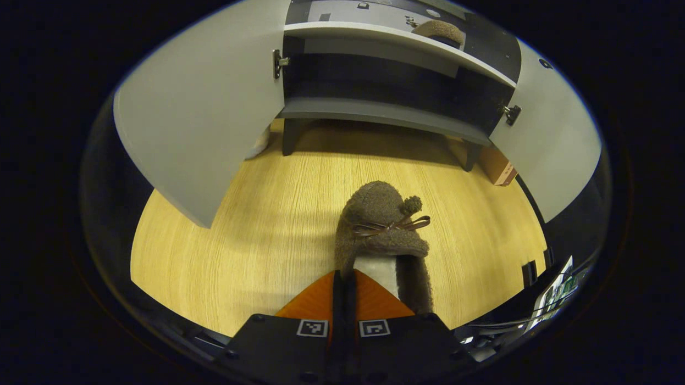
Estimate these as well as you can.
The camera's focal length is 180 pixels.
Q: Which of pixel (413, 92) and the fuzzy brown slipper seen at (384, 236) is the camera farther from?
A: I think pixel (413, 92).
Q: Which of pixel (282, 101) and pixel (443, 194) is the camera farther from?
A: I think pixel (443, 194).
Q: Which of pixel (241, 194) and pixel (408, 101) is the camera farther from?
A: I think pixel (408, 101).
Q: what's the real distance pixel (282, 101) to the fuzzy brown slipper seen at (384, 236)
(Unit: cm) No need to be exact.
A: It's about 30 centimetres.
